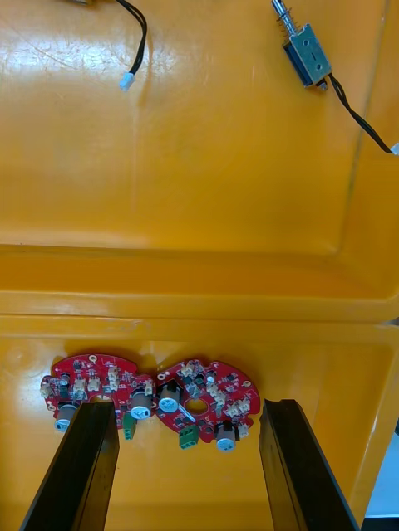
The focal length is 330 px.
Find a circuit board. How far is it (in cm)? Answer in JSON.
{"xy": [75, 380], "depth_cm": 25.5}
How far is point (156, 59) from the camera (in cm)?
19.8
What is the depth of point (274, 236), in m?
0.239
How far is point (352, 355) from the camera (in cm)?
24.2
